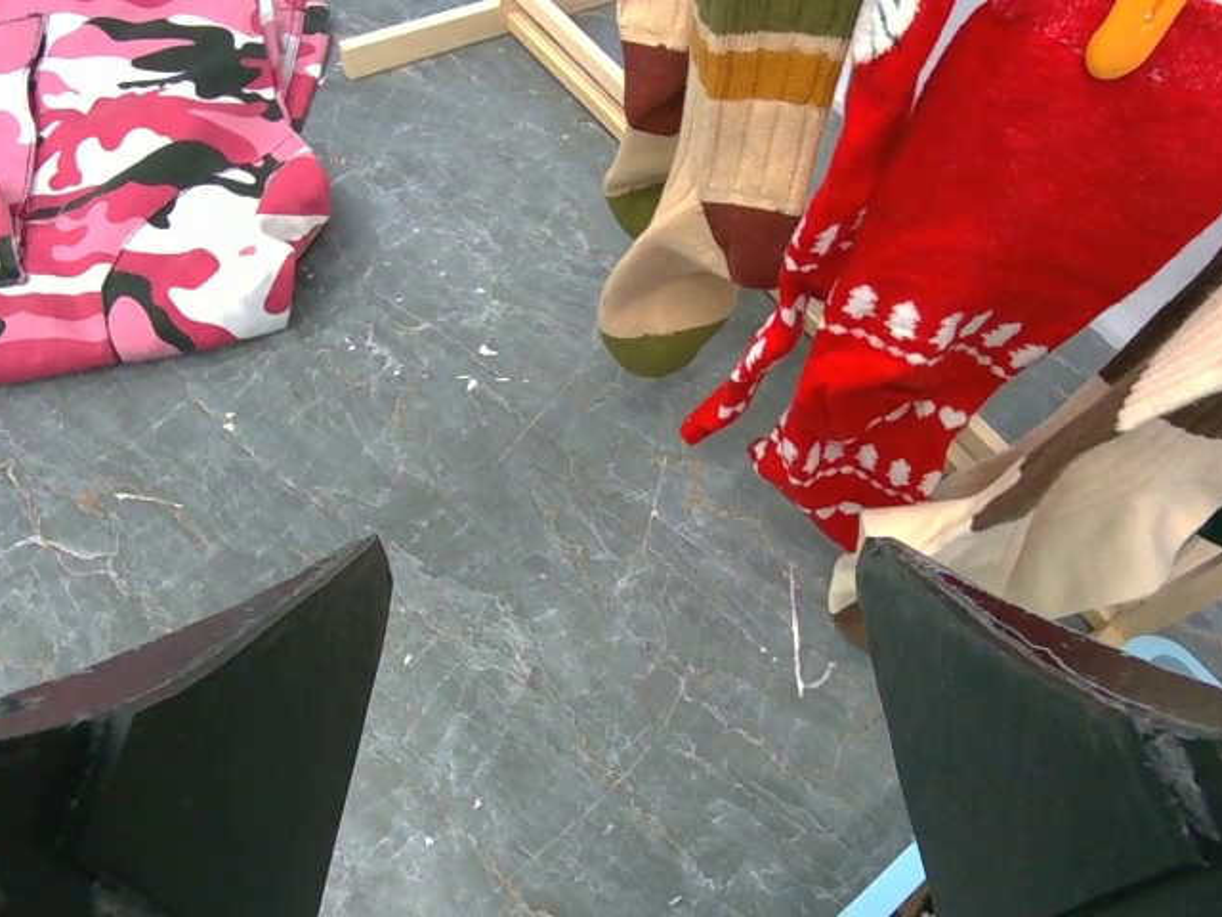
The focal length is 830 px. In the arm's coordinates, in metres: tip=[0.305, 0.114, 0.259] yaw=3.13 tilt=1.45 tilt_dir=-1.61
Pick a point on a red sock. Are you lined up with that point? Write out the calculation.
Red sock: at (1011, 268)
Spot straight below the gripper: (547, 799)
Offset right in the image ≈ 0.109 m
Offset up in the image ≈ 0.099 m
Image right, in the arm's axes = (cos(yaw), sin(yaw)) = (cos(3.13), sin(3.13)) = (-1.000, 0.012)
Image up, in the arm's axes = (-sin(yaw), cos(yaw)) = (-0.012, -1.000)
Move = offset right * image right + offset up * image up = 0.109 * (-1.000, 0.012) + 0.099 * (-0.012, -1.000) = (-0.110, -0.098) m
Goal = tip + move = (0.305, 0.114) + (-0.110, -0.098) = (0.195, 0.016) m
Distance to move = sqrt((-0.110)^2 + (-0.098)^2) = 0.147 m
Lined up (within 0.02 m)? 0.147 >= 0.02, so no
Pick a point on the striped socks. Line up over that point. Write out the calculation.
Striped socks: at (724, 172)
Spot straight below the gripper: (547, 799)
Offset right in the image ≈ 0.044 m
Offset up in the image ≈ 0.180 m
Image right, in the arm's axes = (cos(yaw), sin(yaw)) = (cos(3.13), sin(3.13)) = (-1.000, 0.012)
Image up, in the arm's axes = (-sin(yaw), cos(yaw)) = (-0.012, -1.000)
Move = offset right * image right + offset up * image up = 0.044 * (-1.000, 0.012) + 0.180 * (-0.012, -1.000) = (-0.046, -0.179) m
Goal = tip + move = (0.305, 0.114) + (-0.046, -0.179) = (0.259, -0.065) m
Distance to move = sqrt((-0.046)^2 + (-0.179)^2) = 0.185 m
Lined up before moving (within 0.02 m)? 0.185 >= 0.02, so no
